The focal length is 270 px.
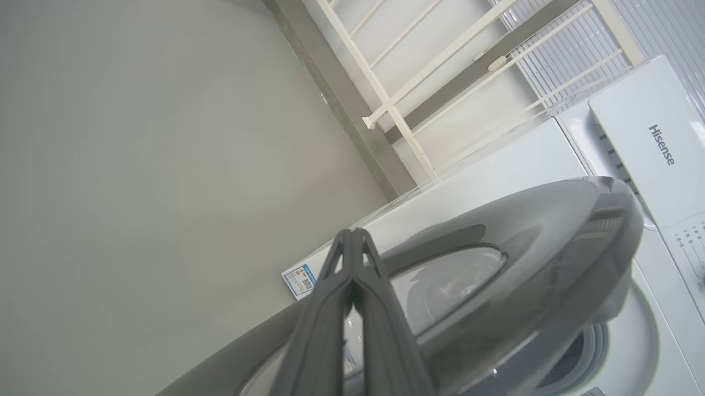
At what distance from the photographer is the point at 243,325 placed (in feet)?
2.040

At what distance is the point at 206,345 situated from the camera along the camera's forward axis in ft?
1.800

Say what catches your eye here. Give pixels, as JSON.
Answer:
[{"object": "door", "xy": [523, 264]}]
